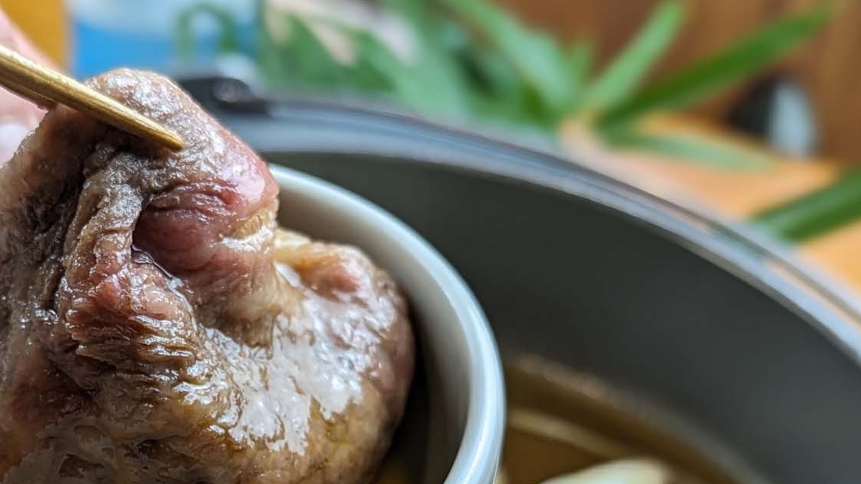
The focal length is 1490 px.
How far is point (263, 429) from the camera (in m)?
0.216
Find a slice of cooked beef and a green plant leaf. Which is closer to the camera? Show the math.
Slice of cooked beef: pixel (125, 389), depth ≈ 20.9 cm
Green plant leaf: pixel (717, 67), depth ≈ 51.1 cm
Compare the depths: 20.9 < 51.1
Closer: slice of cooked beef
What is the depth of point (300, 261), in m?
0.246
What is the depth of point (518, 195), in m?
0.342
